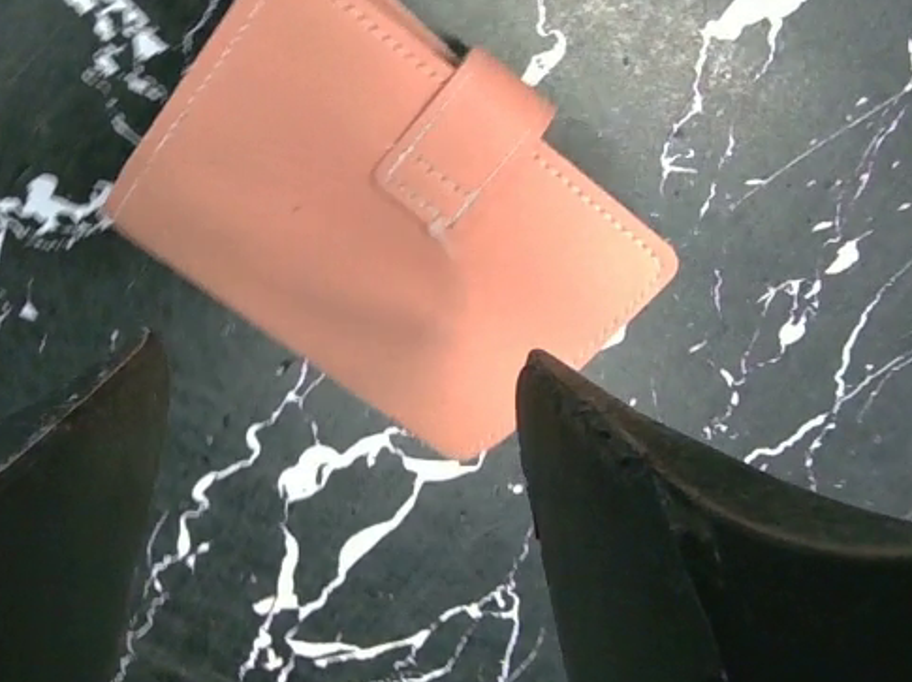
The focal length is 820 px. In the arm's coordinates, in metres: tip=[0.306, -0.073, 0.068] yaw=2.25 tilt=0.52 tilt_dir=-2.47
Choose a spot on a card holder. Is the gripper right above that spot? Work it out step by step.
Card holder: pixel (377, 260)
Spot straight below the gripper: (336, 301)
Error right in the image ≈ 0.008 m
Error up in the image ≈ 0.010 m
Image right, in the arm's axes = (cos(yaw), sin(yaw)) = (cos(2.25), sin(2.25)) = (-0.628, 0.778)
Image up, in the arm's axes = (-sin(yaw), cos(yaw)) = (-0.778, -0.628)
Move = error right × image right + error up × image up = 0.008 × (-0.628, 0.778) + 0.010 × (-0.778, -0.628) = (-0.013, 0.000) m
Goal = tip + move = (0.306, -0.073) + (-0.013, 0.000) = (0.293, -0.073) m
Distance to move = √((-0.013)² + 0.000²) = 0.013 m
Lined up (within 0.02 m)? 0.013 < 0.02, so yes
